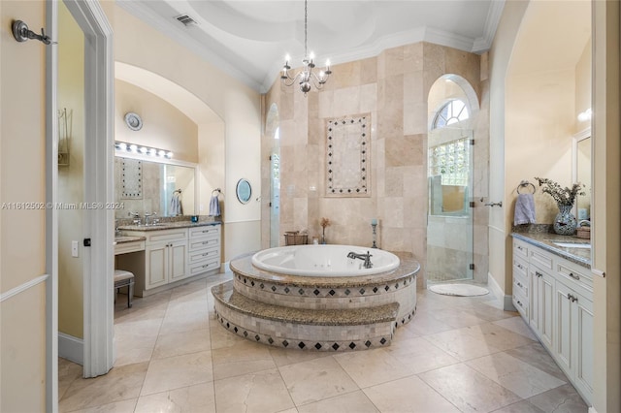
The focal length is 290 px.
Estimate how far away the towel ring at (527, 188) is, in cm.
300.7
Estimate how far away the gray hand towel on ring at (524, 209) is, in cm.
290.6
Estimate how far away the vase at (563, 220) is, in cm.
272.3
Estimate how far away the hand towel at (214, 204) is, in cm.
472.7
